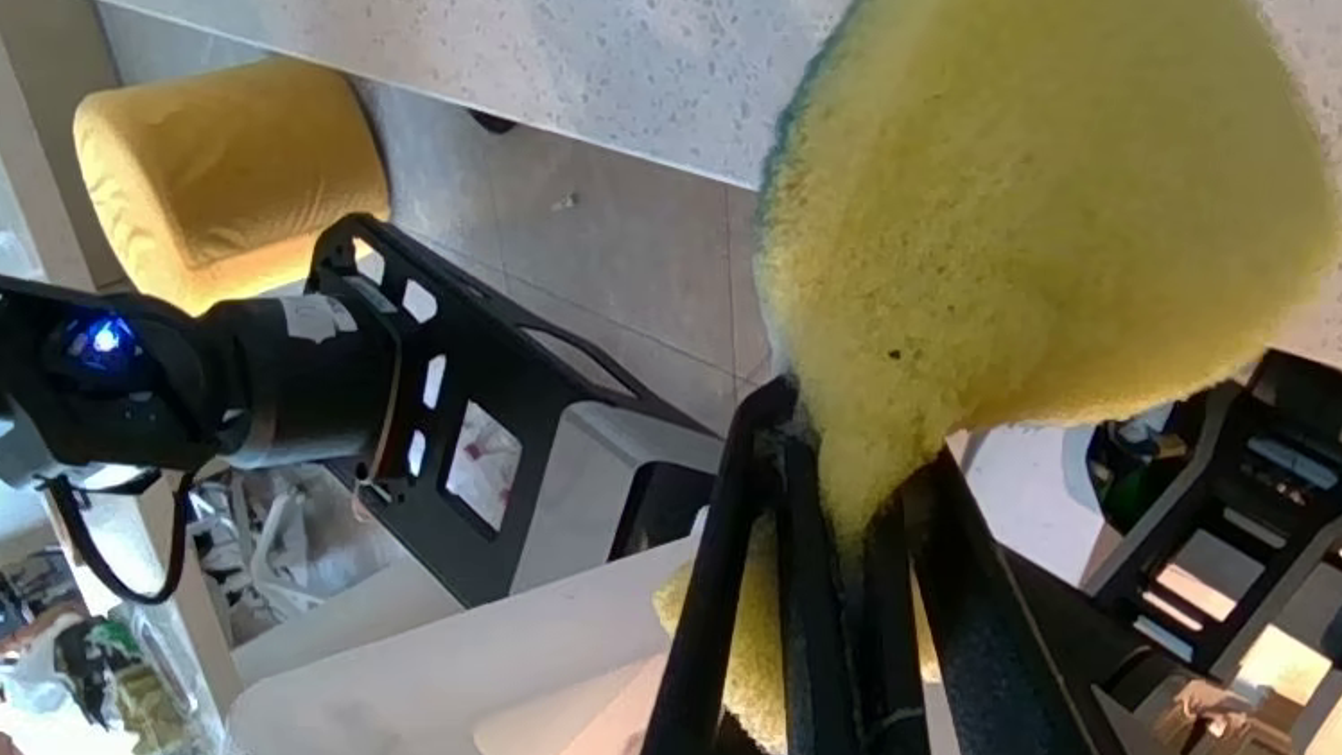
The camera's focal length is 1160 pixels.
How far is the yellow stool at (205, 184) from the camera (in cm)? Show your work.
Physical size ≈ 52.0 cm
Endpoints: (100, 217), (370, 133)
Size in the image = √((370 - 100)² + (217 - 133)²) = 283 px
Depth = focal length × physical size / size in the image = 1160 × 52.0 / 283 = 213.1 cm
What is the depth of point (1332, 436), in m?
0.932
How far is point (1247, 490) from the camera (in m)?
0.951
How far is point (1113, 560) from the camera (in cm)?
93.0
